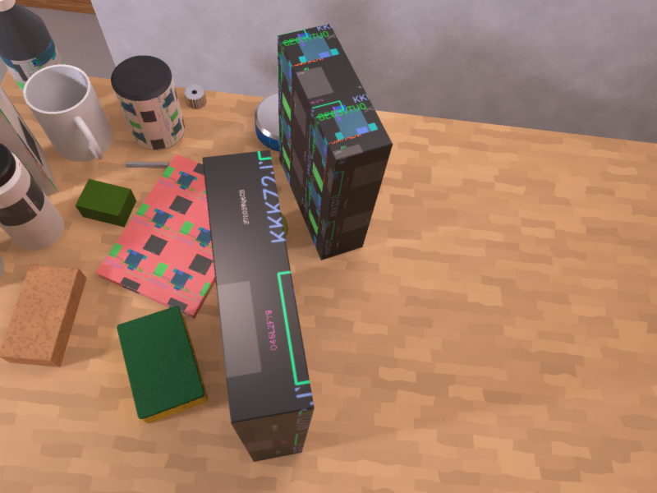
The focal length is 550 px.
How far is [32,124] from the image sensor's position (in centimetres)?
76.8

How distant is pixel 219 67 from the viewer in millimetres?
1208

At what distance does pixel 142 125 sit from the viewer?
71.0 centimetres

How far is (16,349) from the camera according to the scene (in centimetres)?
60.1

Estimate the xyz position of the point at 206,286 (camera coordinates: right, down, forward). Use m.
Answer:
(-0.149, 0.049, 0.668)

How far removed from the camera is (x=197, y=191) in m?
0.73

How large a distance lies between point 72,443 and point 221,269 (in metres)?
0.35

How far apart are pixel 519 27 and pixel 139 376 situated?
91.5cm

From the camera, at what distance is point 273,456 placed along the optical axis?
1.905 ft

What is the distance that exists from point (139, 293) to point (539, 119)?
1.00m

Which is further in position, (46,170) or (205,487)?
(46,170)

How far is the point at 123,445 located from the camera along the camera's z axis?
594 millimetres

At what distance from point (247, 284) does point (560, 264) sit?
506 millimetres

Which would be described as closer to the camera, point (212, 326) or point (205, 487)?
point (205, 487)

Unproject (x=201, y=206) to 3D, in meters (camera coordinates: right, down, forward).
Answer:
(-0.166, -0.052, 0.716)

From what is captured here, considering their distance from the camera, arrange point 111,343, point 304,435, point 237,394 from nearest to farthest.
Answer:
point 237,394, point 304,435, point 111,343

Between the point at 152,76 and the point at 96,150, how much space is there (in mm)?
117

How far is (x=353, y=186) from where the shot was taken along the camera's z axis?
0.56 meters

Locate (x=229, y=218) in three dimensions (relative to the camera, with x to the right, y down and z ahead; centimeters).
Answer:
(-7.3, -2.0, 40.4)

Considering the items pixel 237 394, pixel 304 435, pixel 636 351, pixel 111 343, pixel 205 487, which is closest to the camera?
pixel 237 394

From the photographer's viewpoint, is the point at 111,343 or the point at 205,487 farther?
the point at 111,343

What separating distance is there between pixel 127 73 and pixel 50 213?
0.641 feet

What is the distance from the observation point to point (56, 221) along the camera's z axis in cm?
67.3
